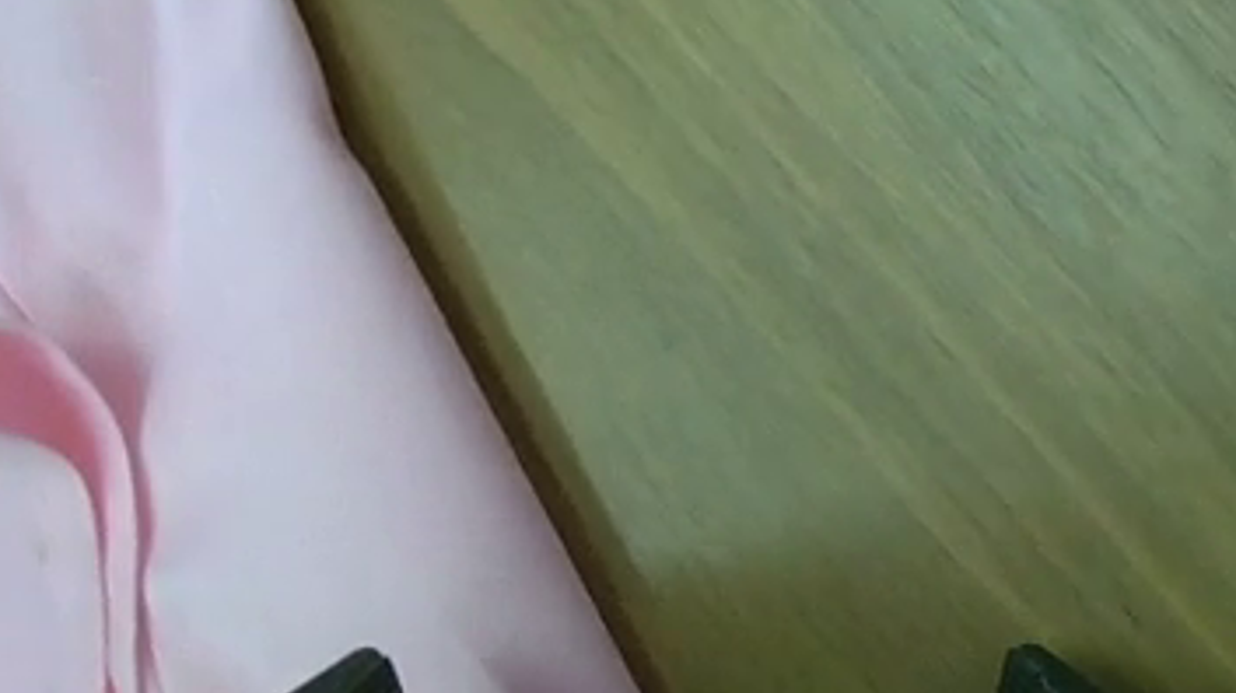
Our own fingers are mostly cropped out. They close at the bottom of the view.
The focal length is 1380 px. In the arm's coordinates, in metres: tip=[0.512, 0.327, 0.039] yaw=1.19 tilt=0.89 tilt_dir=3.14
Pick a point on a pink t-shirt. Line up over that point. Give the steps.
Pink t-shirt: at (50, 404)
Going straight down, the gripper lands at: (754, 653)
Error right in the image ≈ -0.106 m
Error up in the image ≈ 0.031 m
Image right, in the arm's axes = (cos(yaw), sin(yaw)) = (cos(1.19), sin(1.19)) = (0.372, 0.928)
Image up, in the arm's axes = (-sin(yaw), cos(yaw)) = (-0.928, 0.372)
Move = error right × image right + error up × image up = -0.106 × (0.372, 0.928) + 0.031 × (-0.928, 0.372) = (-0.068, -0.087) m
Target = tip + move = (0.512, 0.327) + (-0.068, -0.087) = (0.444, 0.240) m
Distance to move = √((-0.068)² + (-0.087)²) = 0.110 m
Already lined up (within 0.02 m)? 0.110 ≥ 0.02, so no
